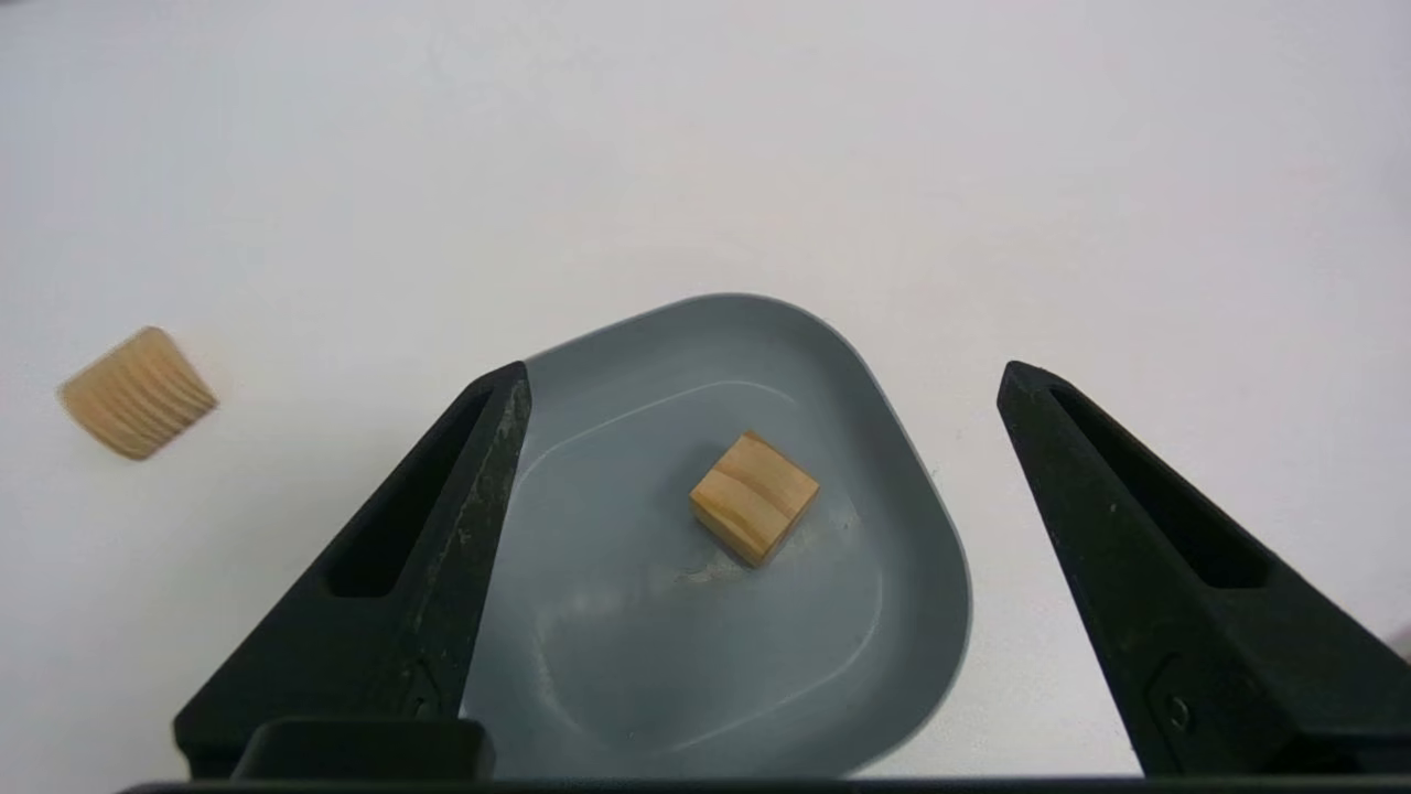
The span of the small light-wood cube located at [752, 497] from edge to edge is 2.7 centimetres.
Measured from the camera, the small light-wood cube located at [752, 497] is 19.3 centimetres away.
